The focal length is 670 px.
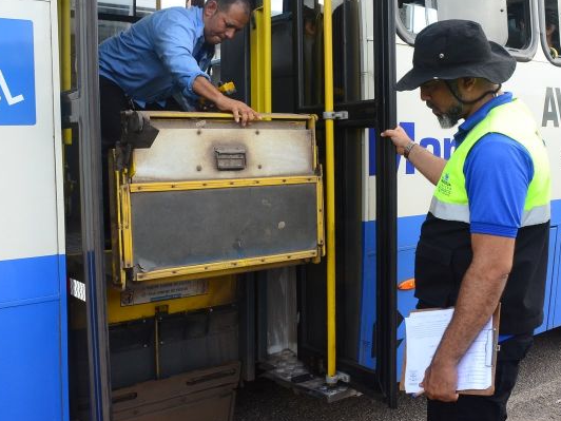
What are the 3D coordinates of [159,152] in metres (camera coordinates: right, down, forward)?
(-0.42, -0.20, 2.34)

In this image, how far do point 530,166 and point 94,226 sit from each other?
4.14 feet

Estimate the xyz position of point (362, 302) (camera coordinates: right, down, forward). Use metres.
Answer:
(0.36, 0.41, 3.04)

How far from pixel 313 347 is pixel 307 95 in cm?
119

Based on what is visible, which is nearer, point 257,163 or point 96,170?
point 96,170

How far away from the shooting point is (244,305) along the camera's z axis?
3.21 meters

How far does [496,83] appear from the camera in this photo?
1.97 metres

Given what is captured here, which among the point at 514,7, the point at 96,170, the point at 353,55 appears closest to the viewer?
the point at 96,170

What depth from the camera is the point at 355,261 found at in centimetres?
303

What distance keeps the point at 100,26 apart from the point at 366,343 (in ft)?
7.69

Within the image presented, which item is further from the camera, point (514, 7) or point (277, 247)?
point (514, 7)

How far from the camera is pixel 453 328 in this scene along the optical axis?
188 cm

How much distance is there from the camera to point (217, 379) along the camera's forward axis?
312 centimetres

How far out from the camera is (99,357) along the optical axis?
206 cm

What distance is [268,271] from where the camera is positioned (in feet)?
10.8

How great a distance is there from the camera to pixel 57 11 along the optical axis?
2.13 metres

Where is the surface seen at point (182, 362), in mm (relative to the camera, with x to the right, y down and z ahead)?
(-437, 680, 3042)

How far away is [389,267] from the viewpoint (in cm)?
263

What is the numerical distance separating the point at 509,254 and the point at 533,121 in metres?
0.46

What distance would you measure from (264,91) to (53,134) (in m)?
1.24

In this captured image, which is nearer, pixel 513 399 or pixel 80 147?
pixel 80 147

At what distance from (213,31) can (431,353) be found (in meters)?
1.70

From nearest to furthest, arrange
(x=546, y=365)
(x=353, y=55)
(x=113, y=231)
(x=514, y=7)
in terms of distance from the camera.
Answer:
(x=113, y=231), (x=353, y=55), (x=514, y=7), (x=546, y=365)
